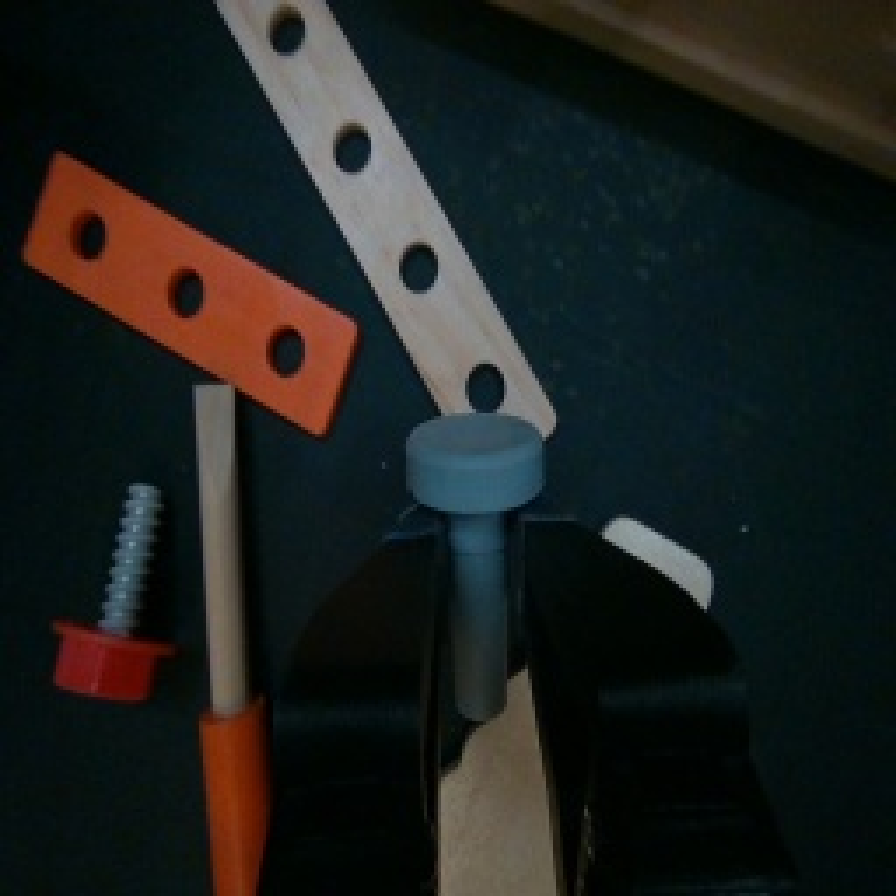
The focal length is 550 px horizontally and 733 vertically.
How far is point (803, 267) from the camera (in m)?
0.173
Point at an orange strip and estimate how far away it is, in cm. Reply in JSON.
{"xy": [246, 316], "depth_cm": 17.7}
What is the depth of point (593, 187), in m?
0.177
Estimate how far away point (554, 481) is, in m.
0.179
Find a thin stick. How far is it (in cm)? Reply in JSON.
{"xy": [215, 442], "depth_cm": 17.2}
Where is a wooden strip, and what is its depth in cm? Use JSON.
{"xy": [316, 85], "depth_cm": 17.9}
